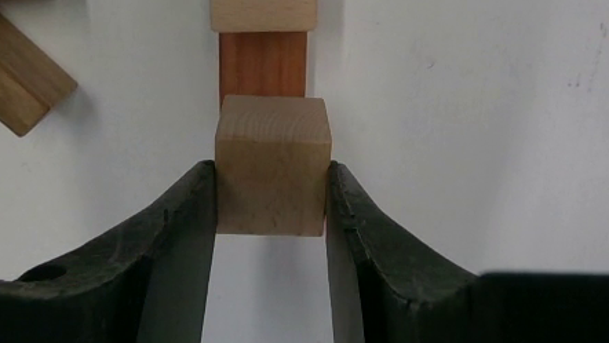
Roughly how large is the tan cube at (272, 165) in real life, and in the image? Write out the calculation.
Physical span ≈ 3.8 cm
Opposite edges: (270, 235), (275, 98)
Apparent span = sqrt((275 - 270)^2 + (235 - 98)^2) = 137 px
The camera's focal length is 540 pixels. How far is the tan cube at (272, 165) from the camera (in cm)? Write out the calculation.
Depth = focal length * physical span / apparent span = 540 * 3.8 / 137 = 15.0 cm
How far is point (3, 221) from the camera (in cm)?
21.3
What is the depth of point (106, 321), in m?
0.062
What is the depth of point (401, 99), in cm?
20.6
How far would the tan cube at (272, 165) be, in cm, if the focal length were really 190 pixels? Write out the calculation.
Depth = focal length * physical span / apparent span = 190 * 3.8 / 137 = 5.3 cm
